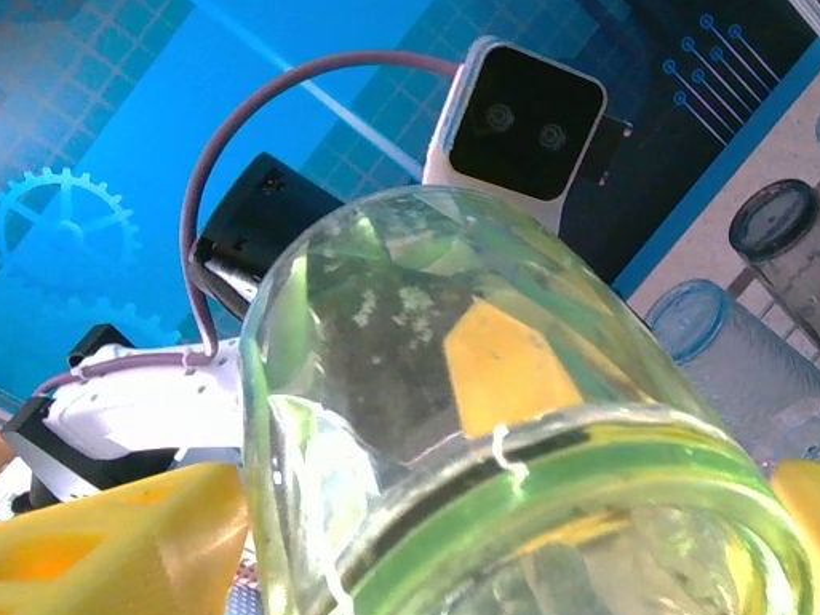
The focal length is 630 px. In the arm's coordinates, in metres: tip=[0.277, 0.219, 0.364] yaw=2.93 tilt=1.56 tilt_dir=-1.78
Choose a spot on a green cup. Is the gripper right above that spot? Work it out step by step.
Green cup: at (509, 400)
Going straight down, the gripper lands at: (503, 492)
Error right in the image: about 0.021 m
Error up in the image: about -0.014 m, ignoring height (the point only appears above the landing spot because of the viewpoint)
Image right, in the arm's axes = (cos(yaw), sin(yaw)) = (cos(2.93), sin(2.93)) = (-0.978, 0.210)
Image up, in the arm's axes = (-sin(yaw), cos(yaw)) = (-0.210, -0.978)
Move = error right * image right + error up * image up = 0.021 * (-0.978, 0.210) + (-0.014) * (-0.210, -0.978) = (-0.018, 0.018) m
Goal = tip + move = (0.277, 0.219) + (-0.018, 0.018) = (0.259, 0.237) m
Distance to move = sqrt((-0.018)^2 + 0.018^2) = 0.025 m
Lined up (within 0.02 m)? 0.025 >= 0.02, so no
